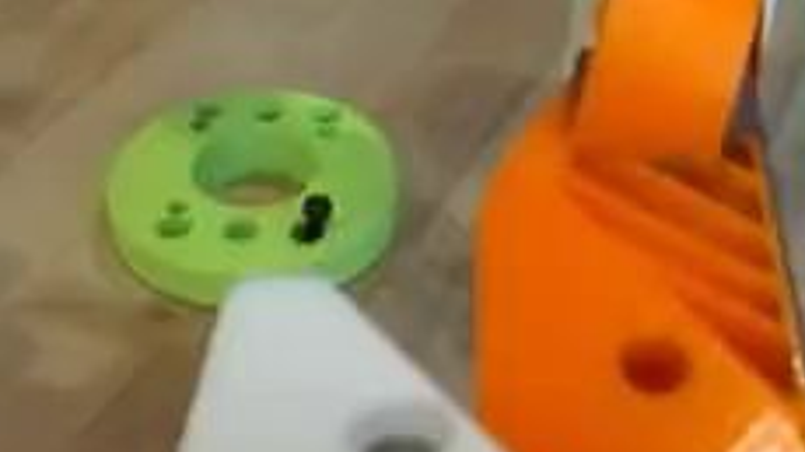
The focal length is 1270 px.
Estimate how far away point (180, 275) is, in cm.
36.8
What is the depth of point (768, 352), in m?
0.12
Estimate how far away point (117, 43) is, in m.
0.47
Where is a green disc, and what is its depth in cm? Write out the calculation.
Pixel: (250, 180)
Edge pixels: (111, 218), (393, 166)
Apparent size = √((393 - 111)² + (218 - 166)²) = 287 px
Physical size ≈ 8.5 cm
Distance = focal length · physical size / apparent size = 1270 · 8.5 / 287 = 37.6 cm
